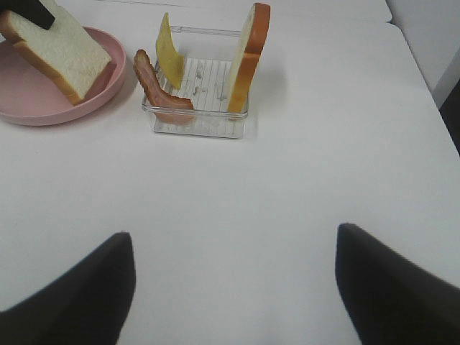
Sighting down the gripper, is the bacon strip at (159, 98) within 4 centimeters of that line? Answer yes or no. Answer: no
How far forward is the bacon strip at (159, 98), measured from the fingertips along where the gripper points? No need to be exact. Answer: Approximately 14 inches.
